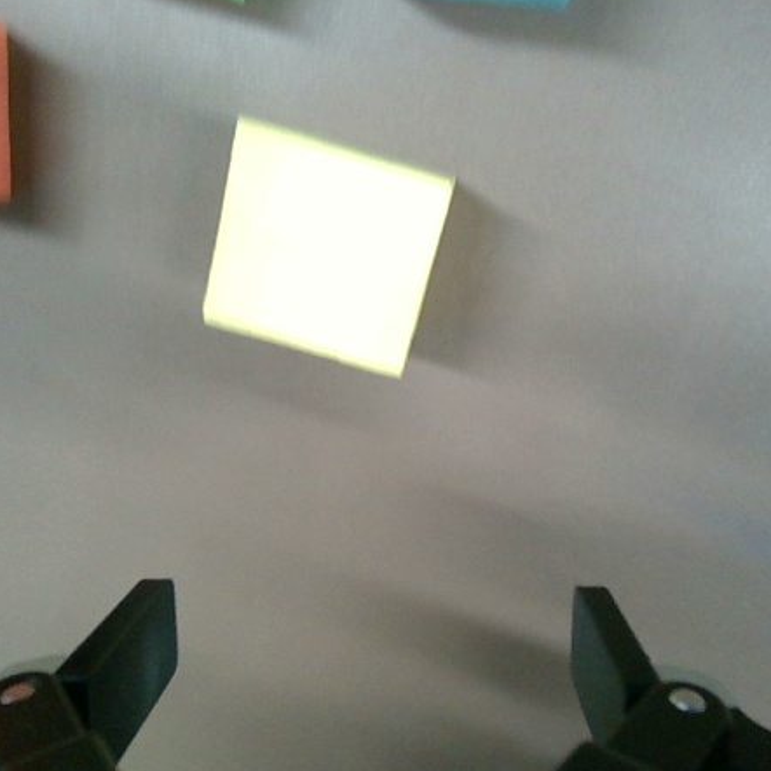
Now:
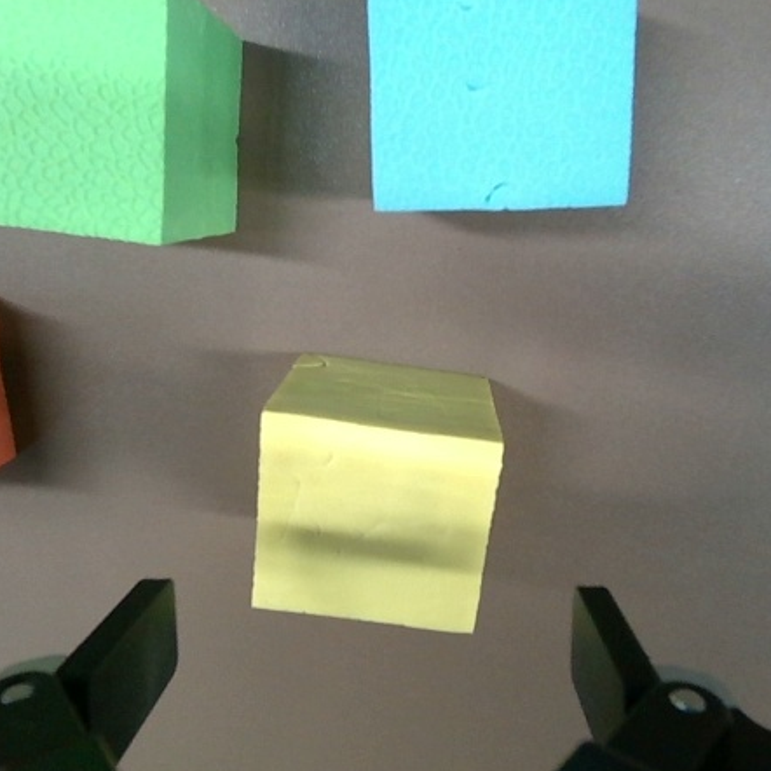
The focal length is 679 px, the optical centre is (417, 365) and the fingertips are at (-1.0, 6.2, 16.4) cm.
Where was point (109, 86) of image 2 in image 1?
out of view
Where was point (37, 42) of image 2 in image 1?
out of view
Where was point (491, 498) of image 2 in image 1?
[433, 241]
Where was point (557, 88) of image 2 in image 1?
out of view
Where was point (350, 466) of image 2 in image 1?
[307, 191]
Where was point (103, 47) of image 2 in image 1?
out of view
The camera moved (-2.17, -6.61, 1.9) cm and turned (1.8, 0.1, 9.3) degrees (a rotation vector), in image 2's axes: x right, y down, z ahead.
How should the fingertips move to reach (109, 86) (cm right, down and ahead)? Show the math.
Match in image 1: out of view, so can't triangulate
Depth: about 15.6 cm
Right of the camera: about -7.2 cm
Down from the camera: about -6.5 cm
From the fingertips = (right, down, depth) - fingertips = (-7.2, -6.5, 15.6) - (-1.0, 6.2, 16.4) = (-6.2, -12.7, -0.8) cm
If I closed now, would that point be between the fingertips? no
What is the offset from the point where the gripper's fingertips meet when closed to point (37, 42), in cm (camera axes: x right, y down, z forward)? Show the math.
Match in image 1: out of view, so can't triangulate
Depth: about 15.4 cm
Right of the camera = (x - centre x) * depth / focal length = (37 - 417) * 15.4 / 679 = -8.6 cm
Down from the camera = (y - centre y) * depth / focal length = (42 - 365) * 15.4 / 679 = -7.3 cm
From the fingertips = (right, down, depth) - fingertips = (-8.6, -7.3, 15.4) - (-1.0, 6.2, 16.4) = (-7.6, -13.5, -1.0) cm
If I closed now, would that point be between the fingertips? no
